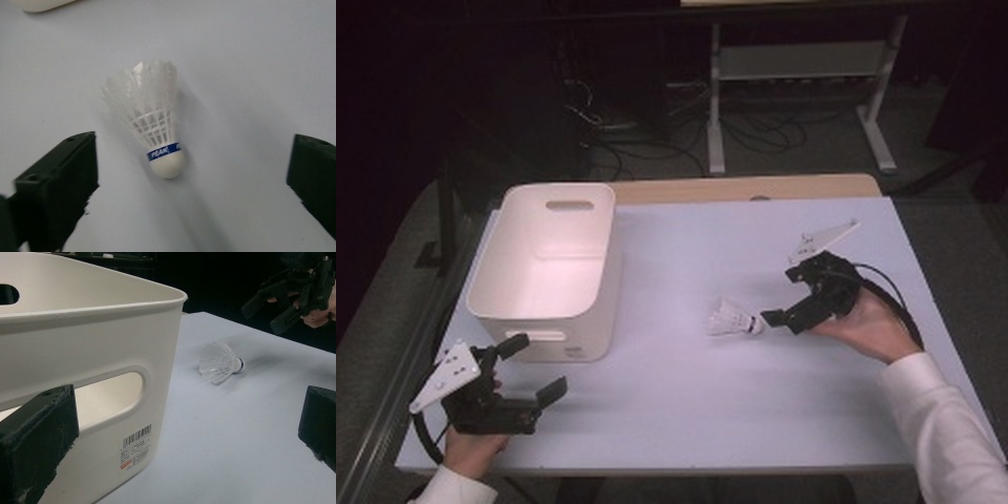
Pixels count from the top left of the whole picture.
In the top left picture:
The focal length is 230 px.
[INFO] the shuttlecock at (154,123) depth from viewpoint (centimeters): 17
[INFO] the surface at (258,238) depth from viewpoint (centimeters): 16
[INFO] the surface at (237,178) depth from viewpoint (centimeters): 17
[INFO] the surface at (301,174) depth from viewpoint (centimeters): 9
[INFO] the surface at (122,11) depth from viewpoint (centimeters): 27
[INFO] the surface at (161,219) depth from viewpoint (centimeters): 16
